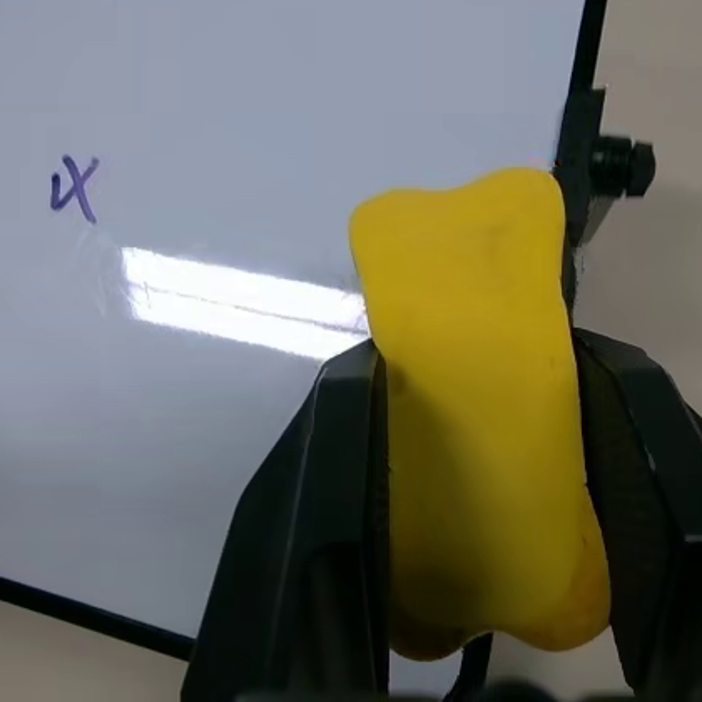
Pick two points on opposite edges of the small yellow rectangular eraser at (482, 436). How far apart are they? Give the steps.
True span ≈ 6.2 cm
Edges: (457, 190), (503, 632)
Span in pixels = √((503 − 457)² + (632 − 190)²) = 444 px
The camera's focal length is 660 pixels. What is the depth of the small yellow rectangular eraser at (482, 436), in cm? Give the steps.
Depth = focal length × true span / span in pixels = 660 × 6.2 / 444 = 9.2 cm
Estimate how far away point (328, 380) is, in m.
0.081
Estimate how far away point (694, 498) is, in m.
0.065
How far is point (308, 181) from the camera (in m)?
0.158
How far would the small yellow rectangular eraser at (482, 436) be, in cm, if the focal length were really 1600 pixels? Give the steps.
Depth = focal length × true span / span in pixels = 1600 × 6.2 / 444 = 22.3 cm
